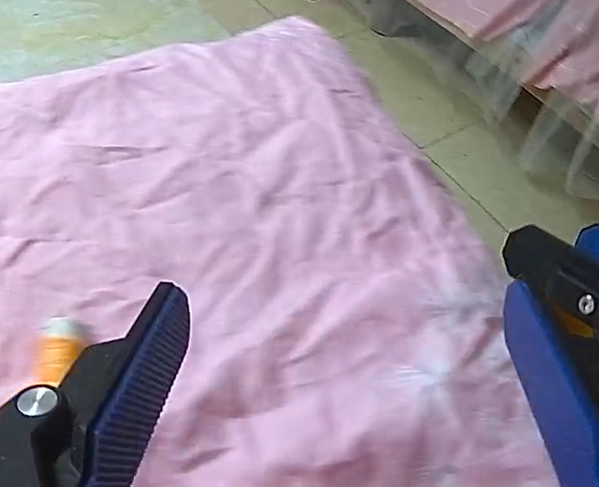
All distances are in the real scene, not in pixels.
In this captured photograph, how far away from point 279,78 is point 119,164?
11.0 cm

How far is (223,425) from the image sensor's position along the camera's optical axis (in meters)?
0.21

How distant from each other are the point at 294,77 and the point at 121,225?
5.50 inches

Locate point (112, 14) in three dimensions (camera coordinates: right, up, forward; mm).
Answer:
(-615, 711, 1619)

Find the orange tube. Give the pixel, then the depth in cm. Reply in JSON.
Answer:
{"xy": [59, 347], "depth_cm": 20.9}

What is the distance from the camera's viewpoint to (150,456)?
0.20 m

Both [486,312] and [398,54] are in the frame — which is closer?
[486,312]

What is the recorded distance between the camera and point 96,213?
0.858 feet

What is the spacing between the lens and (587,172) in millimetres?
1228

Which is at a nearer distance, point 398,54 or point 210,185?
point 210,185

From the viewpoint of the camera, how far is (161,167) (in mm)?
282

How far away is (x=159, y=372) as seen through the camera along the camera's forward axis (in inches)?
4.09

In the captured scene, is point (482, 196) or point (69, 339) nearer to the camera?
point (69, 339)

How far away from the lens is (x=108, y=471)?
0.253 ft

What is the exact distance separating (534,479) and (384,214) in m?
0.15

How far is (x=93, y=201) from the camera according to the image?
0.27 meters

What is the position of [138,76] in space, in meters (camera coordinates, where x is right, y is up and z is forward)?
(-0.099, 0.098, 0.319)
